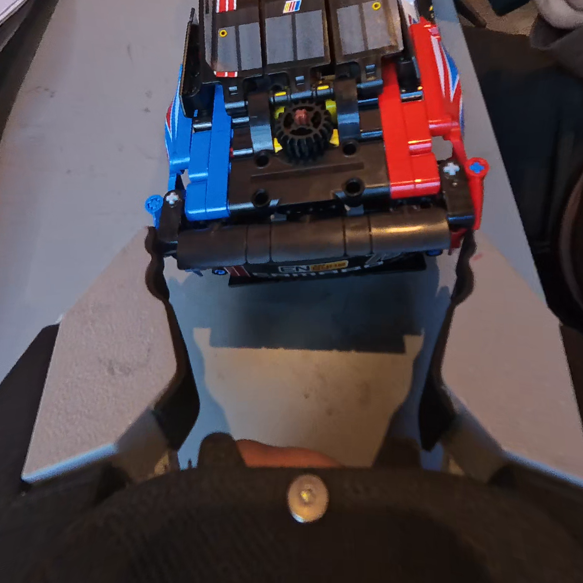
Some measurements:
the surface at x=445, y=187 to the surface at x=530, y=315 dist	2 inches.
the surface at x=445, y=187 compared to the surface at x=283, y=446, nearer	The surface at x=445, y=187.
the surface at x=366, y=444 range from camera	6 inches.
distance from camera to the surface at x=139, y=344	3 inches.
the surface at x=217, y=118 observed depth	5 inches.
